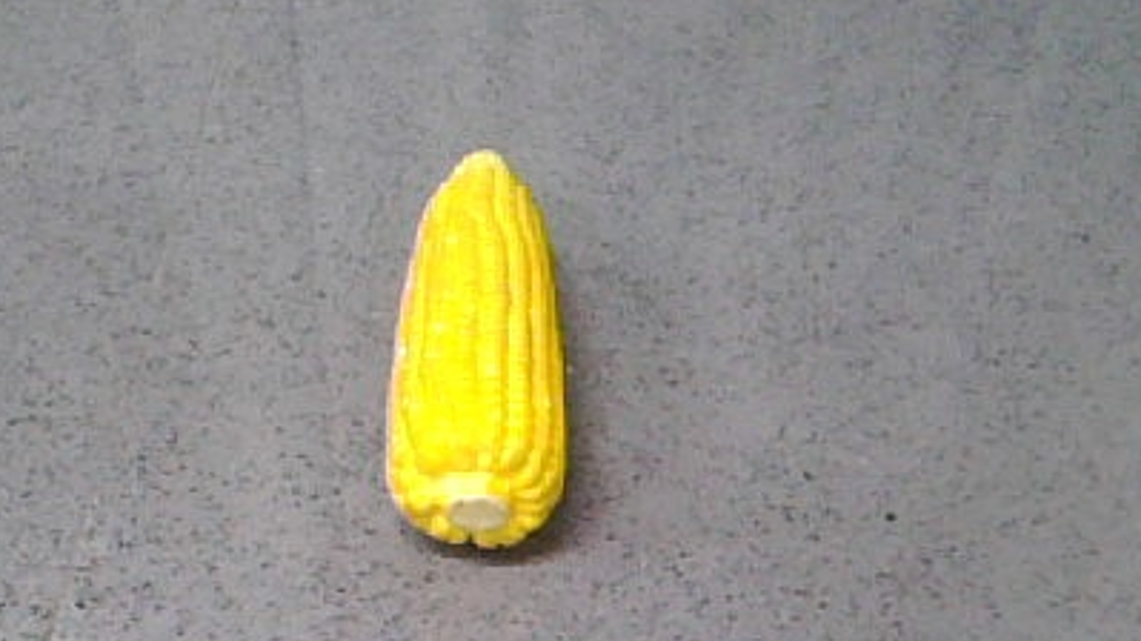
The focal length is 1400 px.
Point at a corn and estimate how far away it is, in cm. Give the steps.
Location: (476, 465)
Edge pixels: (396, 349), (561, 349)
Apparent size = 561 - 396 = 165 px
Physical size: about 4.9 cm
Depth = focal length * physical size / apparent size = 1400 * 4.9 / 165 = 41.6 cm
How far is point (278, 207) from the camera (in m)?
0.531
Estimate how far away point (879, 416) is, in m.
0.448
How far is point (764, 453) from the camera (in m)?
0.436
